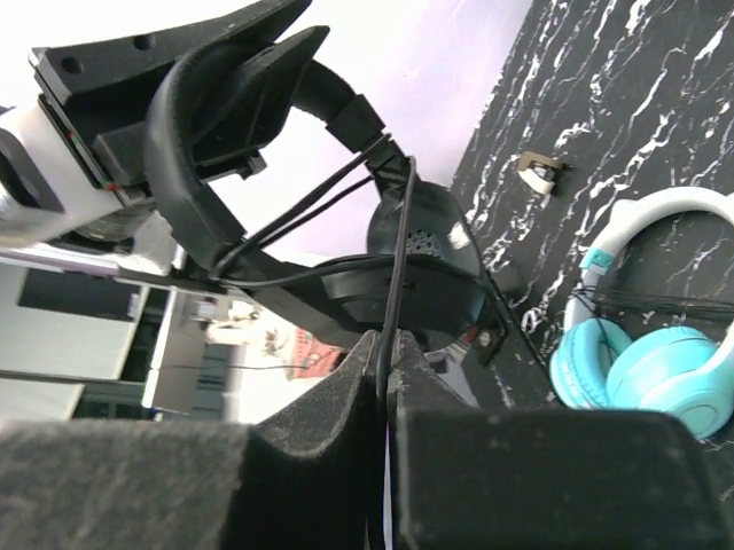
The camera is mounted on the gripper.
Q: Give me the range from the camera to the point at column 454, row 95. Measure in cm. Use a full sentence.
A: From the viewpoint of this photo, the point at column 454, row 95 is 85.6 centimetres away.
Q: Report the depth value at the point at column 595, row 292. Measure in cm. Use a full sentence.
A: In this image, the depth of the point at column 595, row 292 is roughly 48.2 centimetres.
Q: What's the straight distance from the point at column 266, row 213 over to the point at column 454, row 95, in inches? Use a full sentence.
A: The Euclidean distance from the point at column 266, row 213 to the point at column 454, row 95 measures 15.8 inches.
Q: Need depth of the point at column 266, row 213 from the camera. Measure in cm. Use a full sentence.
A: The depth of the point at column 266, row 213 is 94.6 centimetres.
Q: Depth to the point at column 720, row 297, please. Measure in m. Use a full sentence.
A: From the viewpoint of this photo, the point at column 720, row 297 is 0.358 metres away.
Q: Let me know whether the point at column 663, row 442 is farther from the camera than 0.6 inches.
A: yes
